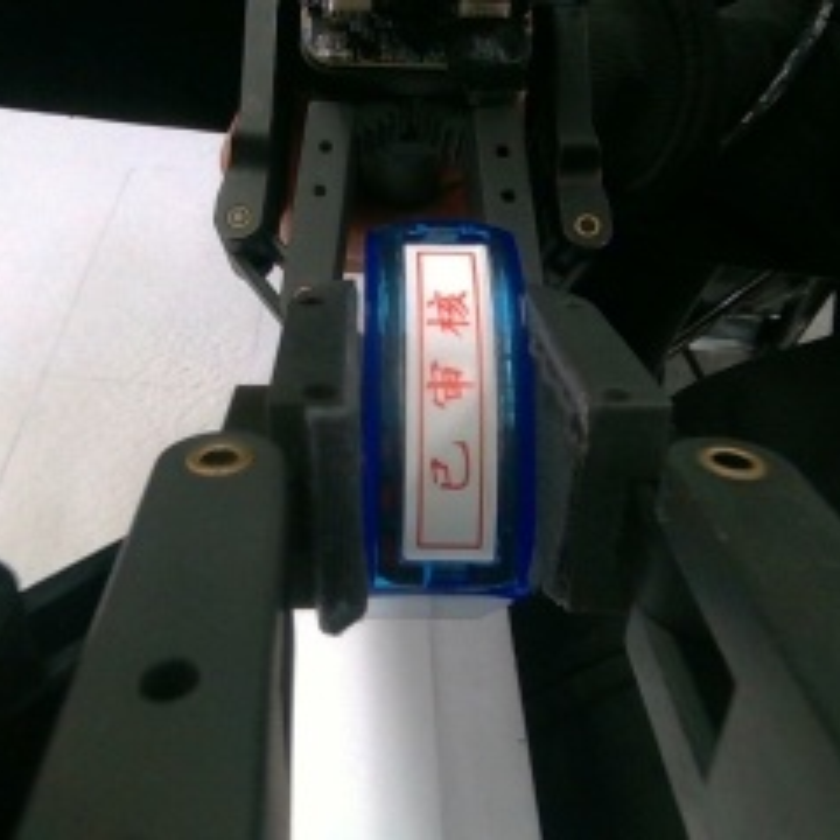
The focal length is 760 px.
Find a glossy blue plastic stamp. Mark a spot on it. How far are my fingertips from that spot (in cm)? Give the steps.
Where the fingertips would meet: at (414, 387), depth ≈ 10.8 cm
Glossy blue plastic stamp: at (446, 376), depth ≈ 10.6 cm
Ahead = object depth - fingertip depth = 10.6 - 10.8 = -0.2 cm
Right of the fingertips ≈ 0.4 cm
Down from the fingertips ≈ -0.2 cm
Distance = sqrt(ahead^2 + right^2 + down^2) = sqrt((-0.2)^2 + 0.4^2 + (-0.2)^2) = 0.5 cm
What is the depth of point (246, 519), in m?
0.070
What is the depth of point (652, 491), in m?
0.085
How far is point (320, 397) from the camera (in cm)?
8.6
